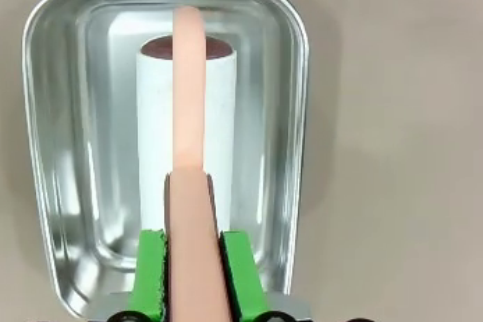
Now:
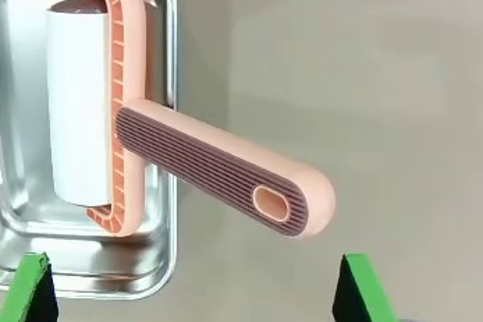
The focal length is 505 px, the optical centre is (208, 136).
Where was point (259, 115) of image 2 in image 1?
[363, 150]
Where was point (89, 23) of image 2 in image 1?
[213, 63]
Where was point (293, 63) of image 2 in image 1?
[397, 100]
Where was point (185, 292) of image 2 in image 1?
hidden
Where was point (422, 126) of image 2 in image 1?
out of view
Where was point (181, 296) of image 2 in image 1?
hidden
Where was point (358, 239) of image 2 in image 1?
[446, 267]
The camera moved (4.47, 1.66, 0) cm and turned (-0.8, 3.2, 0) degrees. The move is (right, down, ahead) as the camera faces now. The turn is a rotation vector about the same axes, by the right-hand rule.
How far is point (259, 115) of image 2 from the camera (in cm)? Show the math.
Same point in image 1: (363, 150)
Lens distortion: too large to triangulate
Depth ≈ 28.8 cm
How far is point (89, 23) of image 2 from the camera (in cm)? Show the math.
Same point in image 1: (213, 63)
Lens distortion: small
With the camera's turn undone = (213, 63) rotated by (0.8, -3.2, 0) degrees = (185, 56)
Shift in x = 185 − 89 = 96 px
Pixels from centre = 185 − 208 = -23 px
Depth = (focal length × move right − pixels from centre × move ahead) ÷ shift = (505 × 4.47 − (-23) × 0) ÷ 96 = (2257.35 − 0) ÷ 96 = 2257.35 ÷ 96 = 23.5 cm
